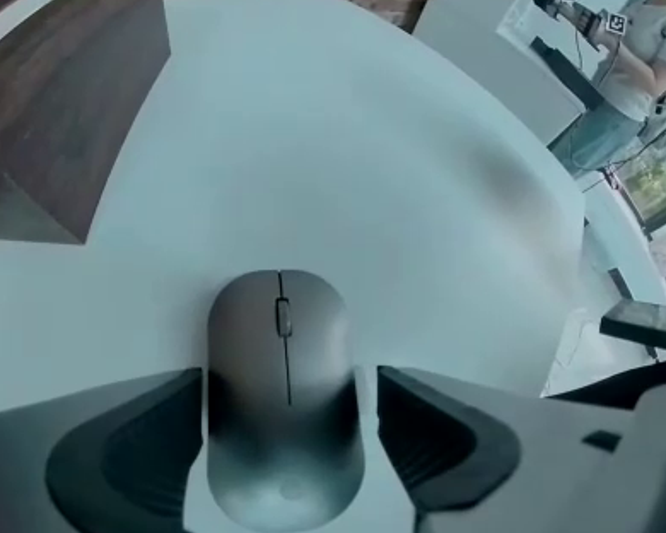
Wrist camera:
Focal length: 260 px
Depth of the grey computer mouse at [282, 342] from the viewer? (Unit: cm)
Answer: Around 9.3 centimetres.
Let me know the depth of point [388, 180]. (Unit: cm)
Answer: Around 16.9 centimetres.
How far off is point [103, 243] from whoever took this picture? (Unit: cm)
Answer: Around 10.0 centimetres.
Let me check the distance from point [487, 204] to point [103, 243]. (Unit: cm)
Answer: Around 26.5 centimetres.
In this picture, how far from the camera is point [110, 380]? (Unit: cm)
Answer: Around 8.4 centimetres.
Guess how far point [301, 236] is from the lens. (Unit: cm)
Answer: Around 13.5 centimetres.
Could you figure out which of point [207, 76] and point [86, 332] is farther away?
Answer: Point [207, 76].
